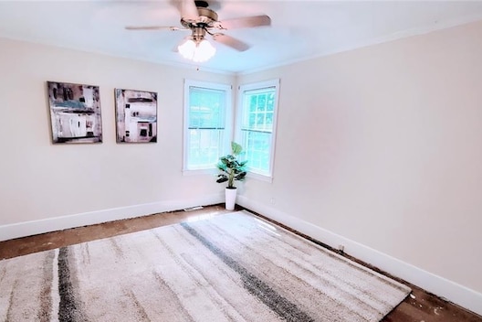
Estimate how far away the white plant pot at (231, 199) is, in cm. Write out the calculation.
Endpoints: (231, 188), (231, 210)
Physical span: about 39.3 cm
Apparent span = 210 - 188 = 22 px
Focal length: about 240 px
Distance = focal length * physical span / apparent span = 240 * 39.3 / 22 = 428.7 cm
